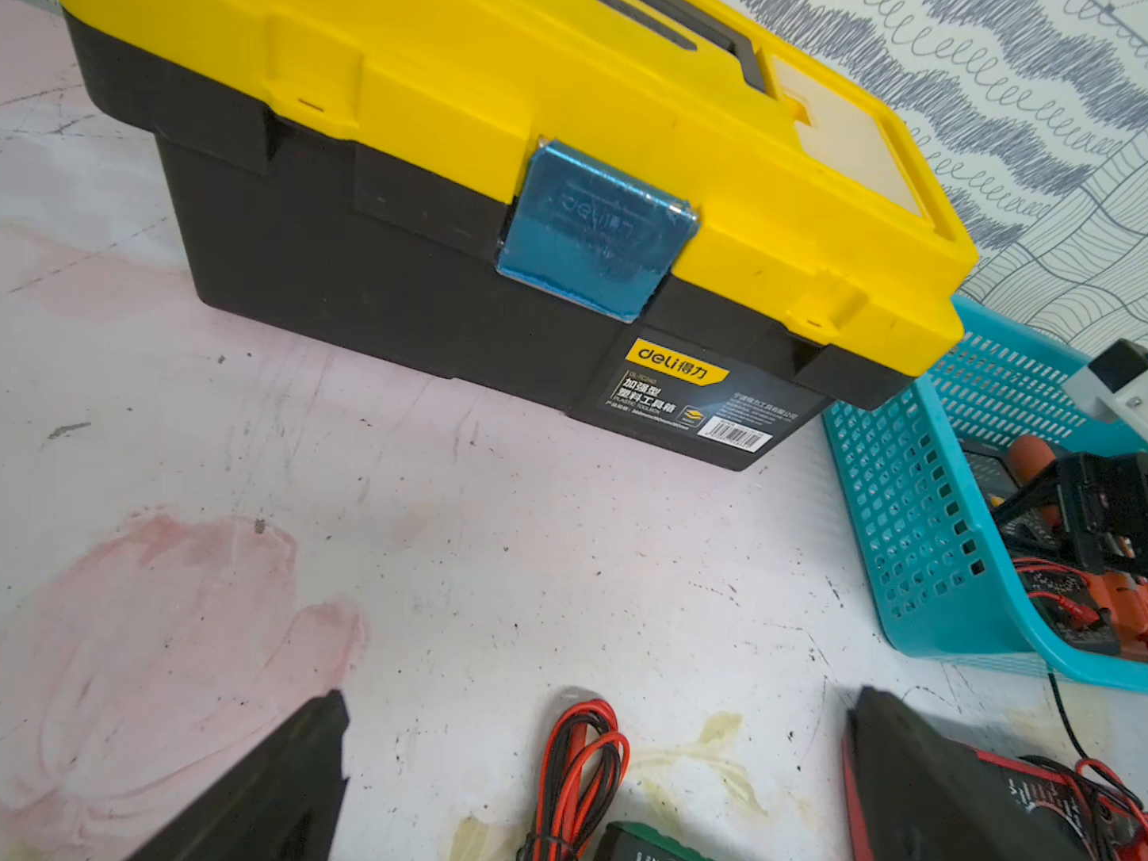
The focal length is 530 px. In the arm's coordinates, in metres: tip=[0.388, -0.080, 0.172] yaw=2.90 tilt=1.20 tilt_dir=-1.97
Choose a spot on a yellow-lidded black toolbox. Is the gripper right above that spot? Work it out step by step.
Yellow-lidded black toolbox: pixel (510, 166)
Going straight down, the gripper lands at: (452, 821)
Offset right in the picture ~ -0.035 m (measured parallel to the ground, though from here the point appears right of the landing spot)
Offset up in the picture ~ 0.163 m
Picture right, in the arm's axes = (cos(yaw), sin(yaw)) = (cos(2.90), sin(2.90)) = (-0.971, 0.239)
Picture up, in the arm's axes = (-sin(yaw), cos(yaw)) = (-0.239, -0.971)
Move = offset right * picture right + offset up * picture up = -0.035 * (-0.971, 0.239) + 0.163 * (-0.239, -0.971) = (-0.005, -0.167) m
Goal = tip + move = (0.388, -0.080) + (-0.005, -0.167) = (0.383, -0.247) m
Length of the move = sqrt((-0.005)**2 + (-0.167)**2) = 0.167 m
Lined up (within 0.02 m)? 0.167 >= 0.02, so no
